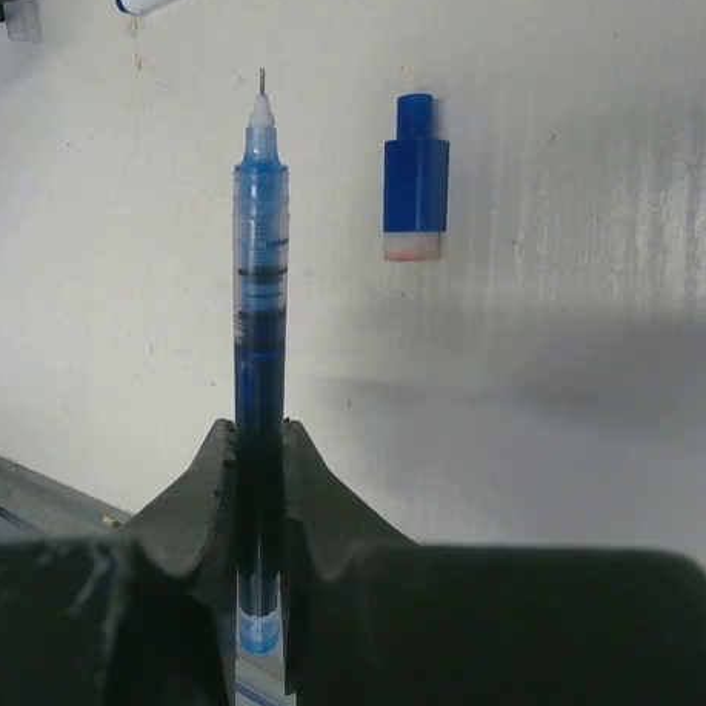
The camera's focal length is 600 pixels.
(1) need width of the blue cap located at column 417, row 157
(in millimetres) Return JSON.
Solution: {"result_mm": 16}
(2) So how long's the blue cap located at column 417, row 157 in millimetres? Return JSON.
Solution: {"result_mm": 33}
